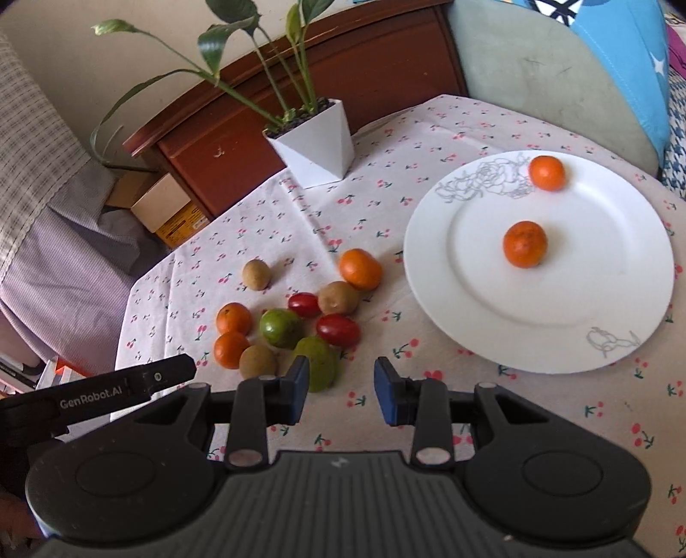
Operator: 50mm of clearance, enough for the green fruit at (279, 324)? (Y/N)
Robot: Y
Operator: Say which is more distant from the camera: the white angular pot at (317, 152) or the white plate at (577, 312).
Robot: The white angular pot
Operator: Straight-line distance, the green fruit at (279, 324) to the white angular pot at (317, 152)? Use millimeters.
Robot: About 208mm
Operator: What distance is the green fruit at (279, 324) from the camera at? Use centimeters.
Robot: About 22.1cm
